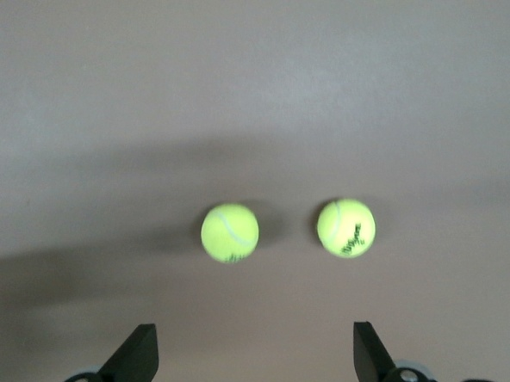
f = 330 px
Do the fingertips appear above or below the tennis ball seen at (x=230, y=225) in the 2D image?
below
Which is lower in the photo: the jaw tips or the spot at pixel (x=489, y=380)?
the spot at pixel (x=489, y=380)
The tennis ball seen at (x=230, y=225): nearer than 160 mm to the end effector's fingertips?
no
